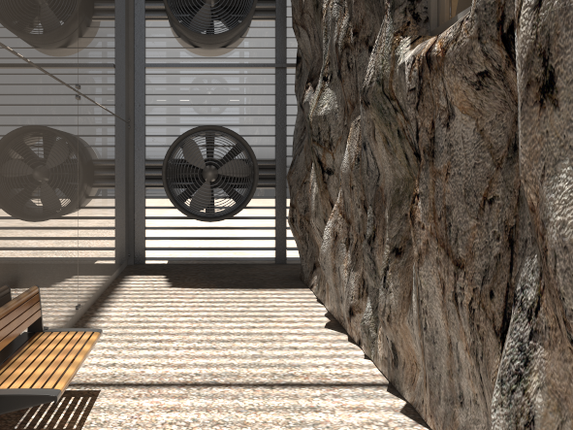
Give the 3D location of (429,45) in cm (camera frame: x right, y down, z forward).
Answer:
(85, -102, 520)

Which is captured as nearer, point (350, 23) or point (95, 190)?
point (350, 23)

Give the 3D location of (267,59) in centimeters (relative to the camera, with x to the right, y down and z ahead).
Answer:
(-35, -283, 1561)

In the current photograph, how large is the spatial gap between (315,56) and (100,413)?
7.35 meters

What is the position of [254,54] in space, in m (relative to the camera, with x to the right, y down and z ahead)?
(-0.58, -2.92, 15.59)

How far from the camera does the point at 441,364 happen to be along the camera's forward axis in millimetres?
5350

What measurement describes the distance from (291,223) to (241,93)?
12.1 ft

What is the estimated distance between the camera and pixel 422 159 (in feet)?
17.8

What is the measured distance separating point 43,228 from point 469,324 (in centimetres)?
399

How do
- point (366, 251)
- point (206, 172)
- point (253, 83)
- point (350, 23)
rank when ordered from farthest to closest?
point (253, 83) → point (206, 172) → point (350, 23) → point (366, 251)

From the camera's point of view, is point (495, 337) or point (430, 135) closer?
point (495, 337)

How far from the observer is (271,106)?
15662 mm

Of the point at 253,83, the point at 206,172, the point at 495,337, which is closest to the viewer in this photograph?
the point at 495,337

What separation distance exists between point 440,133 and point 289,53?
10.9m

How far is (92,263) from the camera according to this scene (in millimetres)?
10427

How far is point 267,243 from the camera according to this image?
1578 cm

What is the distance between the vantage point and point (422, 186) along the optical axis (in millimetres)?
5352

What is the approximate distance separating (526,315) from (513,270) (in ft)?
1.50

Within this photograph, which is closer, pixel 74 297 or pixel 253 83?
pixel 74 297

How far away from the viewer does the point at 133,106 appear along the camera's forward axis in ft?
49.9

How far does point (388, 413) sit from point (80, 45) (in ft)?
18.1

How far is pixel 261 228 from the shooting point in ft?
51.1

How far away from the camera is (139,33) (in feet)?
50.0
